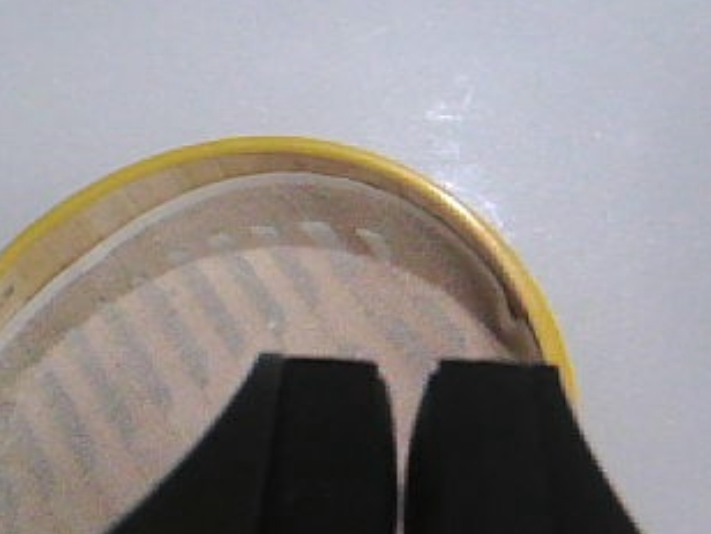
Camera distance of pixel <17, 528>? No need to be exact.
roughly 40 cm
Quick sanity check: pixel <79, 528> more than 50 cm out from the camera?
nope
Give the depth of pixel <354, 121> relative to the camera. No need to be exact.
roughly 48 cm
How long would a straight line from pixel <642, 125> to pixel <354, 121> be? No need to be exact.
roughly 12 cm
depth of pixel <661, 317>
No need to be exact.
roughly 42 cm
